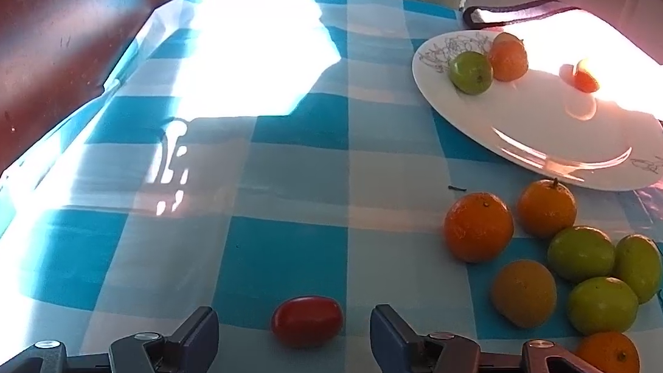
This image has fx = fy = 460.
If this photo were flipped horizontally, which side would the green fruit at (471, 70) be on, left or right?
left

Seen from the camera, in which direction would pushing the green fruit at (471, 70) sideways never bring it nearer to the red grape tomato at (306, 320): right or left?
right

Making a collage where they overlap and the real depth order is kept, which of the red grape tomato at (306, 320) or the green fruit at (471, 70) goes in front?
the red grape tomato

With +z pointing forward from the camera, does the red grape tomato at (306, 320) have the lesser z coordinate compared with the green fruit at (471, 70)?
yes

